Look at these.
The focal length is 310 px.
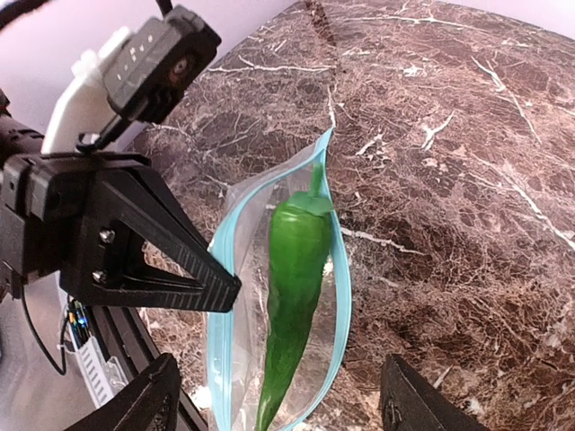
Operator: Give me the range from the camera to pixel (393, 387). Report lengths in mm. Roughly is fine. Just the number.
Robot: 80
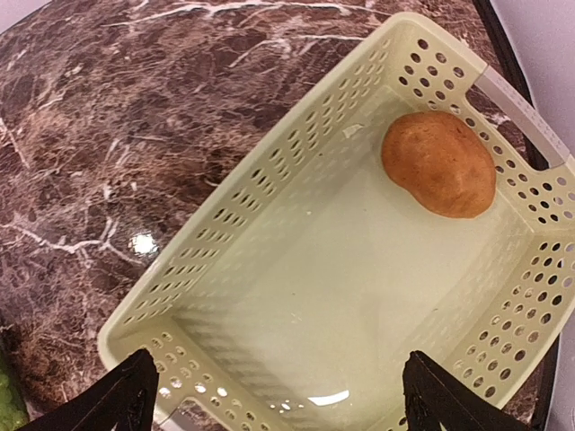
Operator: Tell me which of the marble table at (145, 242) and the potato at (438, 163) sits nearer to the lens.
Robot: potato
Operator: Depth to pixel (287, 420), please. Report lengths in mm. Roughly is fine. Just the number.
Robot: 215
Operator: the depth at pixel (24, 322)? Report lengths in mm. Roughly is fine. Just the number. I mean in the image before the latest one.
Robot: 416
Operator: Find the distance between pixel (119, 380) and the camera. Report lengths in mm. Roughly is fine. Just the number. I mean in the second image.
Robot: 71
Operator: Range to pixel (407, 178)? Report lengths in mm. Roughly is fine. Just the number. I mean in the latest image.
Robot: 193
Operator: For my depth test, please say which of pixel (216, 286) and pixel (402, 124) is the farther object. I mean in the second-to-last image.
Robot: pixel (402, 124)
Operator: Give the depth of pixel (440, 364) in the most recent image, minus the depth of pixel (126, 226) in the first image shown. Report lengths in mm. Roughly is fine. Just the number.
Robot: 78
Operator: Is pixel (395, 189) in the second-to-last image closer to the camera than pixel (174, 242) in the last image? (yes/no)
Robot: no
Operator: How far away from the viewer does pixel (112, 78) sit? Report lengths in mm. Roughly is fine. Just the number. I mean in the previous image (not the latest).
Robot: 107
